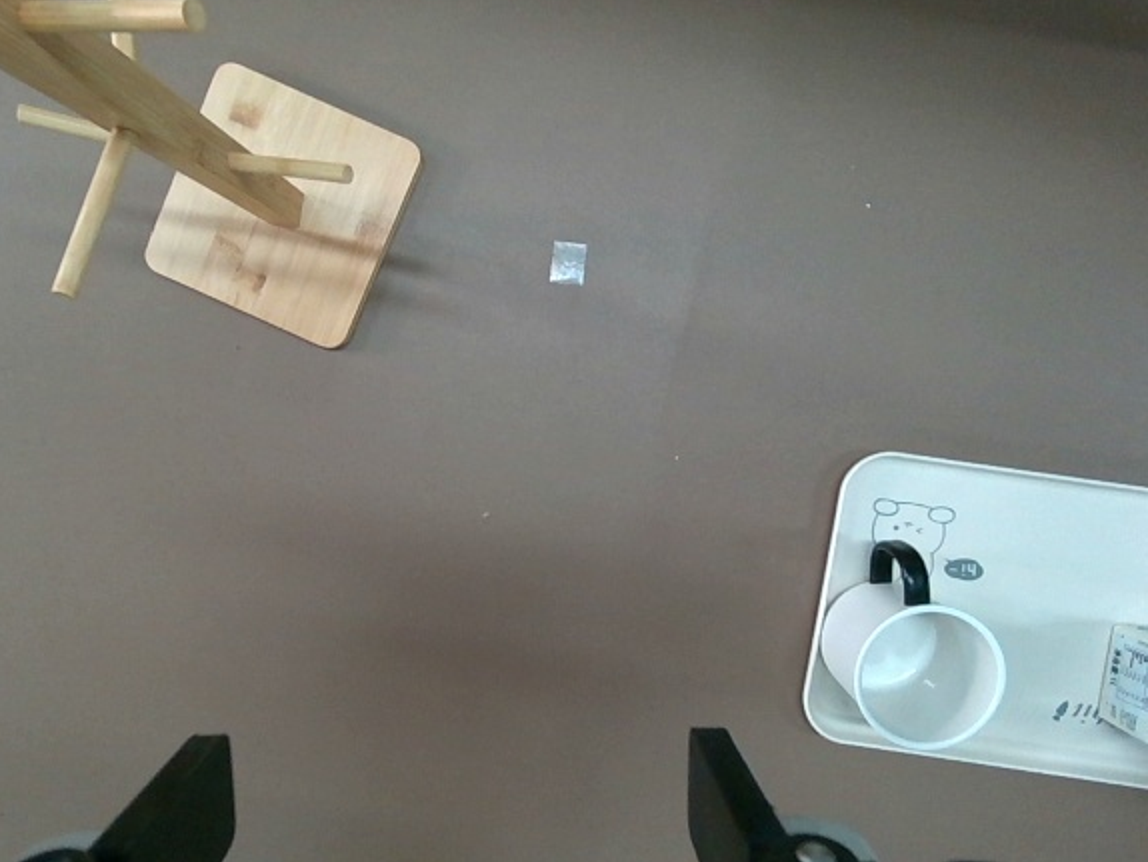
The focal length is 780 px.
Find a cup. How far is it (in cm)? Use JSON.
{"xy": [919, 663], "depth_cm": 56.8}
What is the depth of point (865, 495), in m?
0.56
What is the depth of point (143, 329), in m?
0.57
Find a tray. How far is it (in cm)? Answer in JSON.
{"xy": [1035, 553], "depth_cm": 55.8}
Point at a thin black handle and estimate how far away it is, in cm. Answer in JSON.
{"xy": [889, 553], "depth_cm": 51.7}
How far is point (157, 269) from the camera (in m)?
0.56
